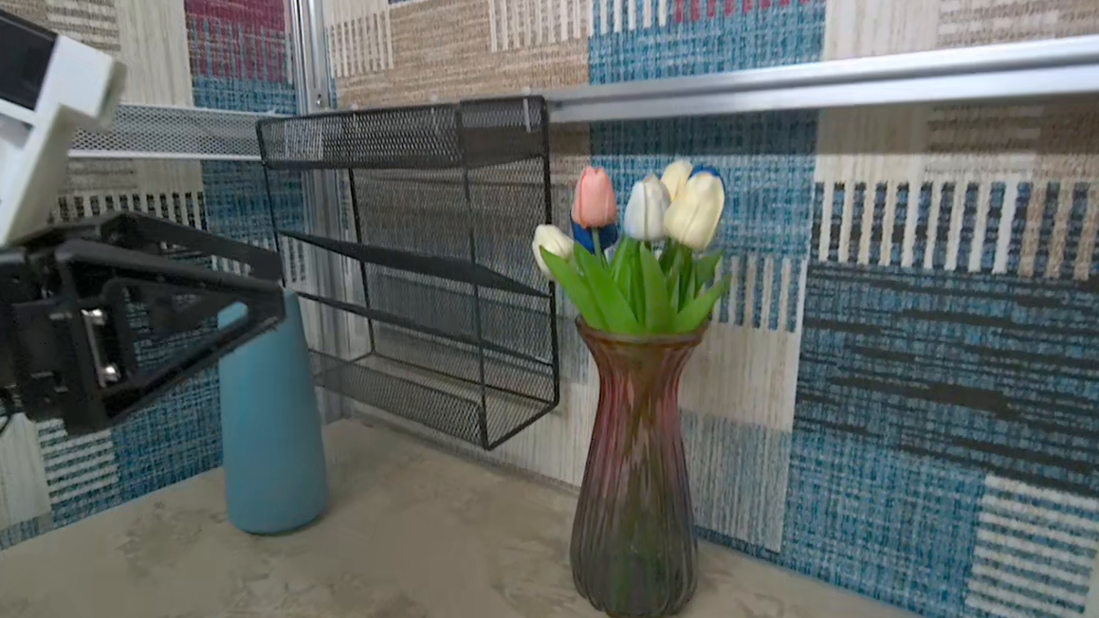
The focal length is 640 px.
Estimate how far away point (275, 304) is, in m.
0.272
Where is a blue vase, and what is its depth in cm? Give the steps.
Pixel: (277, 487)
Opposite edges: (221, 418), (317, 408)
Size in the image = √((317 - 221)² + (418 - 408)²) = 97 px
Actual size ≈ 8.7 cm
Depth = focal length · actual size / size in the image = 640 · 8.7 / 97 = 57.4 cm
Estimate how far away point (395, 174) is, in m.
0.801
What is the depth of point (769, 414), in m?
0.586
